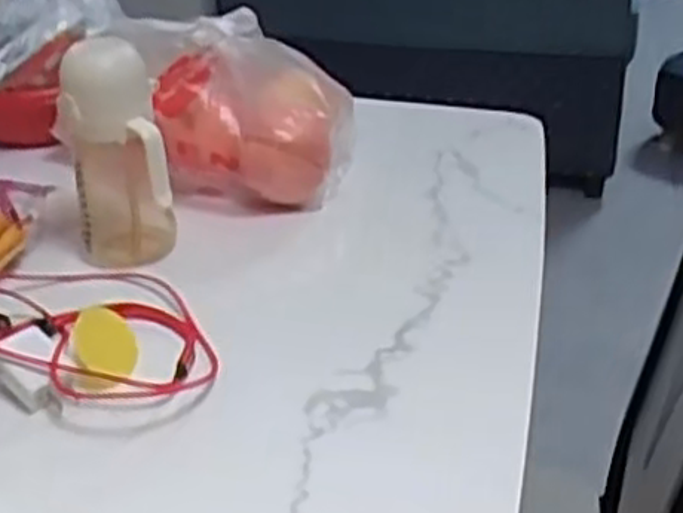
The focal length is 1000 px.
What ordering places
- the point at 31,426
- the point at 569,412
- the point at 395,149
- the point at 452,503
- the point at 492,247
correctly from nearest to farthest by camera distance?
the point at 452,503 → the point at 31,426 → the point at 492,247 → the point at 395,149 → the point at 569,412

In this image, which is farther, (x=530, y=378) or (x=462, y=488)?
(x=530, y=378)

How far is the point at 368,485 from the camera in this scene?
1.884 ft

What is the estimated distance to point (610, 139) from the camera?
2.468 meters

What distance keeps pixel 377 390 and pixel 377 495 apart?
9.4cm

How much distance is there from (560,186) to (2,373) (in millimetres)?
1944

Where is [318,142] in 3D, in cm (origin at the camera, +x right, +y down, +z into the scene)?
(-1.9, -9.5, 83.4)

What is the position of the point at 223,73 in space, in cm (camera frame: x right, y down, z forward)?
(-10.0, -15.5, 85.0)

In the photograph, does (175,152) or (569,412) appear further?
(569,412)

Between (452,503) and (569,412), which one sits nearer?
(452,503)

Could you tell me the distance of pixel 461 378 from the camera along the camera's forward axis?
65.3 centimetres

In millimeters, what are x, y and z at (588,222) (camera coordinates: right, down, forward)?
(590, -81, 2371)

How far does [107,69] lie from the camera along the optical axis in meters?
0.739

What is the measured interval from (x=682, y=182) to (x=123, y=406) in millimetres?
2104

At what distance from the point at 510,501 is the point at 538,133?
20.24 inches

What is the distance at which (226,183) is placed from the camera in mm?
861

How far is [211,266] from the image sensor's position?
80.4cm

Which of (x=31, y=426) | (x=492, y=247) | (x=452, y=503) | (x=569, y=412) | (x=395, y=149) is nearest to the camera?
(x=452, y=503)

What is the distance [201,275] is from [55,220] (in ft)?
0.535

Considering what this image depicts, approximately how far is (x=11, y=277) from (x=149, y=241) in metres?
0.116

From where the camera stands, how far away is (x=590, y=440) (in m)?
1.888

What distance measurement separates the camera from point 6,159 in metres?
1.039

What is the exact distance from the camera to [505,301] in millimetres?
742
